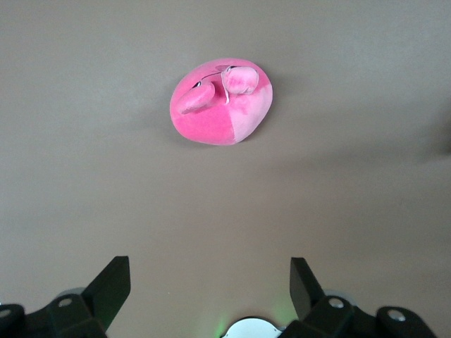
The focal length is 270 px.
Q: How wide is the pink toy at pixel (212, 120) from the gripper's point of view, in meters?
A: About 0.172m.
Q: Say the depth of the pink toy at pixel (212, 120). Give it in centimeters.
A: That's 41.8cm.
